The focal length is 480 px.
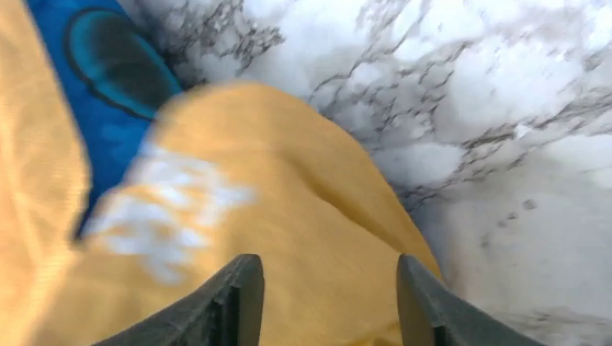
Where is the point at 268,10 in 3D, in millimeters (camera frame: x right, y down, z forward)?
(-27, -118, 358)

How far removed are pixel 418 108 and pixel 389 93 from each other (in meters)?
0.02

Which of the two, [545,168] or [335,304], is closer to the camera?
[335,304]

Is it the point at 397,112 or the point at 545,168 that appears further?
the point at 397,112

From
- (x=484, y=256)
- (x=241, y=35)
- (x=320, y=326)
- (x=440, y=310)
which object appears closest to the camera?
(x=440, y=310)

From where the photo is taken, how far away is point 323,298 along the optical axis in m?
0.19

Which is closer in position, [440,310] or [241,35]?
[440,310]

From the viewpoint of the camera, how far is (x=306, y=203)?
202 mm

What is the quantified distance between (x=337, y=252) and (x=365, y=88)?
0.438 ft

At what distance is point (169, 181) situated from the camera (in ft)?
0.71

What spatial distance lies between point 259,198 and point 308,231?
0.03 m

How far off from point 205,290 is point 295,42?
0.26 meters

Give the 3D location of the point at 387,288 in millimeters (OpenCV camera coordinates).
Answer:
(35, 49, 196)

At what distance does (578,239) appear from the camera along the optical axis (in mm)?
211

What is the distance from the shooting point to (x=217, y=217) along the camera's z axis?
20.2 centimetres

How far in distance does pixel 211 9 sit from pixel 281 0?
99 millimetres

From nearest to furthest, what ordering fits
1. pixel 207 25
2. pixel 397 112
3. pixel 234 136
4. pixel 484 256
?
pixel 234 136 → pixel 484 256 → pixel 397 112 → pixel 207 25

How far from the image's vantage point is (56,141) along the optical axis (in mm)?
249

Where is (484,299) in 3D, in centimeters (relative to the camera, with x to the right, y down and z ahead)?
(10.1, 7.2, 25.9)

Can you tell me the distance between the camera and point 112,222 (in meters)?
0.21

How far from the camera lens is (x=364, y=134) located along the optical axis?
0.31 metres

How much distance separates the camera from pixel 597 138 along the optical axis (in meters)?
0.20

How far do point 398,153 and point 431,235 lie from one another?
0.176ft
